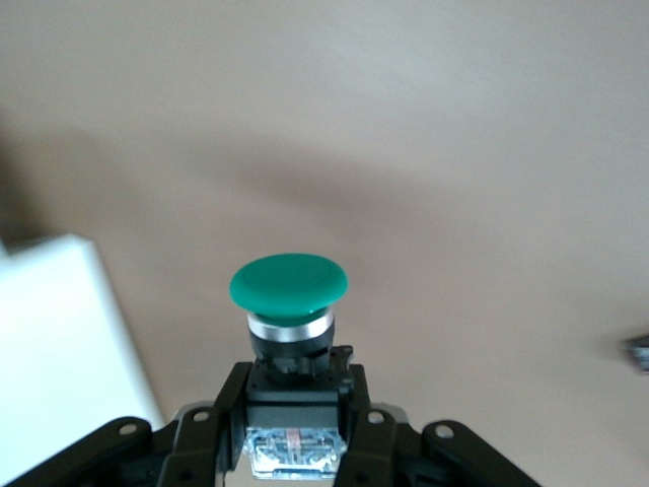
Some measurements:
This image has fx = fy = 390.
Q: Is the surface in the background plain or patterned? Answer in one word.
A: Plain
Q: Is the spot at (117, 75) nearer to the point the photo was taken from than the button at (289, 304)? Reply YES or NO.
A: NO.
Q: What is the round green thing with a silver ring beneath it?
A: It looks like a mushroom-style push button with a clear plastic block underneath.
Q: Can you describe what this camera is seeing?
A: A green, mushroom-shaped push button with a silver collar sits between the black arms of a gripper, with a clear plastic part below it. Behind it is a plain beige-grey surface with soft shadows. A bright white object is at the left, and a small dark item is partly visible at the right edge.
